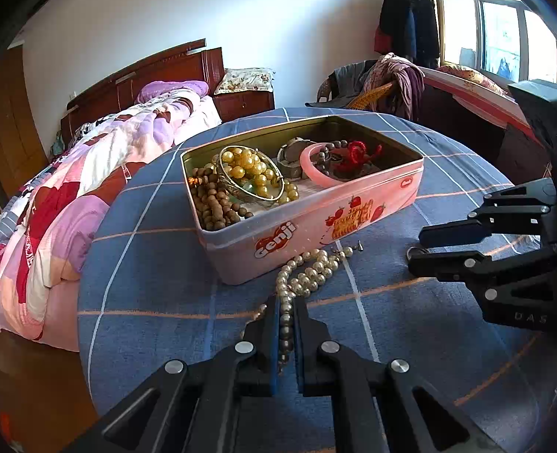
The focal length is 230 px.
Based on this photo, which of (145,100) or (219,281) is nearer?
(219,281)

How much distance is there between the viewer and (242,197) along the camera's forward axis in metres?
0.177

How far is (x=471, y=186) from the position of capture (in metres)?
0.204

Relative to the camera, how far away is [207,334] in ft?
0.376

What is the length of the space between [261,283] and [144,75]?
7.922ft

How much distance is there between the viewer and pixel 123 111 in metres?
1.257

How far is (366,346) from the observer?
0.103m

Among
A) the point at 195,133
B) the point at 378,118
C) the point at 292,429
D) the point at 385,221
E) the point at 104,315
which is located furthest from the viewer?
the point at 195,133

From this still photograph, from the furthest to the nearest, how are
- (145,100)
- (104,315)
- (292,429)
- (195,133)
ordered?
(145,100) > (195,133) > (104,315) > (292,429)

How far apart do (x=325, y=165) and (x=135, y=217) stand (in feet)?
0.672

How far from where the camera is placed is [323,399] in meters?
0.083

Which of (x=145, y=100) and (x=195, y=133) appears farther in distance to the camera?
(x=145, y=100)

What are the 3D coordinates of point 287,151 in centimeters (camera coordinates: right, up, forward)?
(1.0, 8.1, 23.7)

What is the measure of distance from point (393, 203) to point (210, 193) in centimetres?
15.0

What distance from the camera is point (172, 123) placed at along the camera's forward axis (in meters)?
0.910

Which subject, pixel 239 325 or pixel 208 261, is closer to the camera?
pixel 239 325

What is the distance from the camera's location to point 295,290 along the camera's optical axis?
0.131 m

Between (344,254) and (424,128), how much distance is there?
36.6 centimetres

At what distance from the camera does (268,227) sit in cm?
12.8

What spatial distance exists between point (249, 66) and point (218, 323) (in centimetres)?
239.0

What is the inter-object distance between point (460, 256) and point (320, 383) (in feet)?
0.356

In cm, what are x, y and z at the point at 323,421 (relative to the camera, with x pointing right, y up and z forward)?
(2.0, -8.7, 7.3)

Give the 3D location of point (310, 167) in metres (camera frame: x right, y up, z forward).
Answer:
(0.029, 0.055, 0.204)
